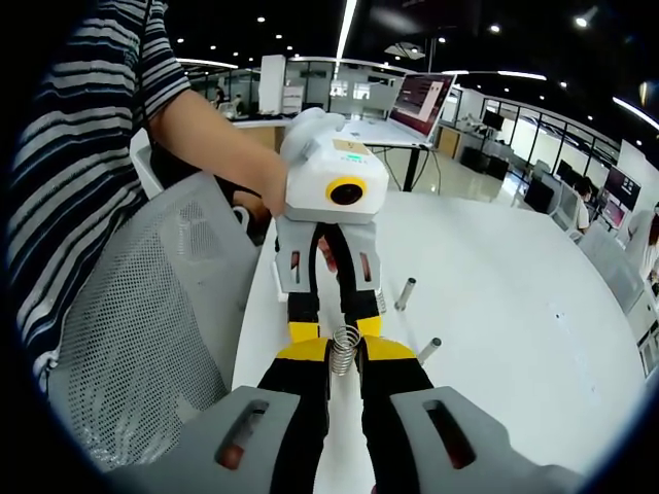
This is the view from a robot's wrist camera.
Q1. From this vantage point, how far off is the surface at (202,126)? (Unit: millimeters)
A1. 188 millimeters

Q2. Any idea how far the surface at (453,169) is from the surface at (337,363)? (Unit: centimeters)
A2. 473.7 centimeters

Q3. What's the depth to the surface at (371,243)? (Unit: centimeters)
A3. 18.6 centimeters

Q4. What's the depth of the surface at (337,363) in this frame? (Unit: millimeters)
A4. 121 millimeters

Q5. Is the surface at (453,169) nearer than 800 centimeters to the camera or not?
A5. yes

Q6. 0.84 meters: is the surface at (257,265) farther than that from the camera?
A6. no

